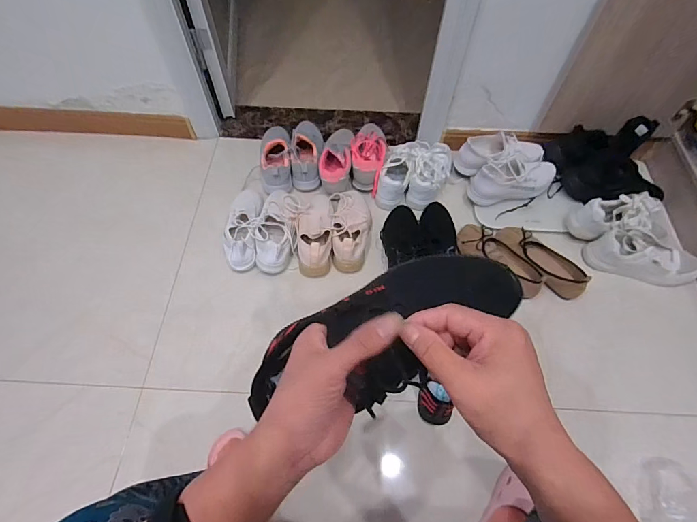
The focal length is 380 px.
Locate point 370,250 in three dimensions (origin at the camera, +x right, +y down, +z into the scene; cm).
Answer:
(5.9, -2.6, 99.3)

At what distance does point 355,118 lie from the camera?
4.066ft

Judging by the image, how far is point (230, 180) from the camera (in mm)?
1279

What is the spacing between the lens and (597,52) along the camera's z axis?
87.8 cm

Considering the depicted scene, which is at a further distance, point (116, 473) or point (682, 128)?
point (682, 128)

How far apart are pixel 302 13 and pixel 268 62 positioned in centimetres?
31.5

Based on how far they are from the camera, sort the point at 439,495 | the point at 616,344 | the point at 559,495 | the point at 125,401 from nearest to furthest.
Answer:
the point at 559,495 < the point at 439,495 < the point at 125,401 < the point at 616,344

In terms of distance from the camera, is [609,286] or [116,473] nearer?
[116,473]

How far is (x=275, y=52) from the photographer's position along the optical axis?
1.512 metres

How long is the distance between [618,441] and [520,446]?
740 mm

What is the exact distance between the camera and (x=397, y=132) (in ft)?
4.051

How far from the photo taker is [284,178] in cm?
105.7

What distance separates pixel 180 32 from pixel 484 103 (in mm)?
795

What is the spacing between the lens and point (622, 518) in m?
0.212

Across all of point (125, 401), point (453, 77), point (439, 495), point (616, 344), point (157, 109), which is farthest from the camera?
point (157, 109)

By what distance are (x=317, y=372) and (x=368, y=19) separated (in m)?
1.724

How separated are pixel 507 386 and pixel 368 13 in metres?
1.774

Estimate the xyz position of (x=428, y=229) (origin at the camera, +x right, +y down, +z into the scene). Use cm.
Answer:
(20.8, -8.2, 99.1)

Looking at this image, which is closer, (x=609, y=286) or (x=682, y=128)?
(x=609, y=286)

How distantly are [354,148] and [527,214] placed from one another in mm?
502

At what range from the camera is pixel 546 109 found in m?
1.001

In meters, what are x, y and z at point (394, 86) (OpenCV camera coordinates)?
(0.164, -0.614, 1.374)

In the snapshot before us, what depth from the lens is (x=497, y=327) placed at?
0.249m
